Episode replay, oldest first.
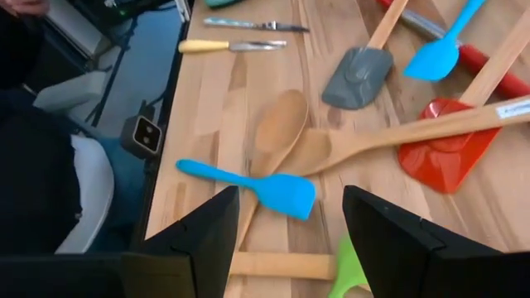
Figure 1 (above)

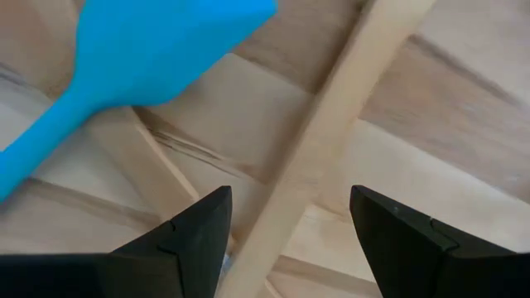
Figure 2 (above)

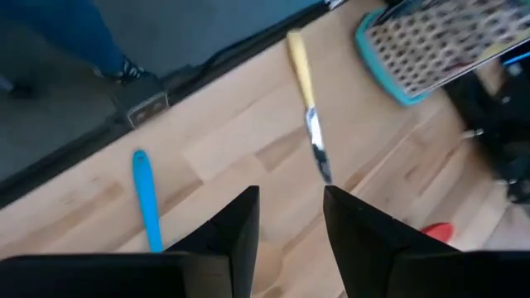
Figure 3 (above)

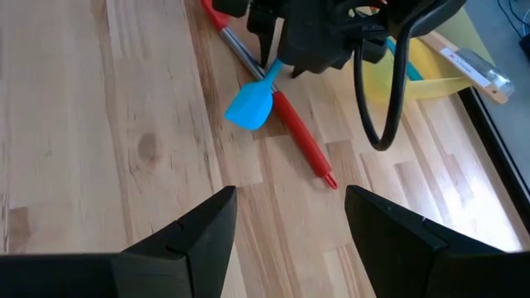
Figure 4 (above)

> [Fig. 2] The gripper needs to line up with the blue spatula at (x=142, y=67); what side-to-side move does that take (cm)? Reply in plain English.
Roughly 5.5 cm to the left for the blue spatula at (x=142, y=67).
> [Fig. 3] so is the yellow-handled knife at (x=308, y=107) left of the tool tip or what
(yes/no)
No.
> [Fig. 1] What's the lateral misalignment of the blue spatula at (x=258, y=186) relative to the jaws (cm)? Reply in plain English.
Around 2.5 cm to the left.
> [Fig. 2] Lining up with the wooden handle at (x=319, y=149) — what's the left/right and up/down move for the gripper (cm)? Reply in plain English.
Approximately 1.3 cm to the right and 0.8 cm up.
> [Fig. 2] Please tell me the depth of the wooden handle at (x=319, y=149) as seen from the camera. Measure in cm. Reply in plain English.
Estimated at 13.4 cm.
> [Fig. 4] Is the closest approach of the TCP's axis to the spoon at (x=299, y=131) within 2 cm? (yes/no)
No.
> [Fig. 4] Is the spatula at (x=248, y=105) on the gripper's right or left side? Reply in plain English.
That's left.
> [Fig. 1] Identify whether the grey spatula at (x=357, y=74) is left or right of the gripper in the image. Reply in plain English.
right
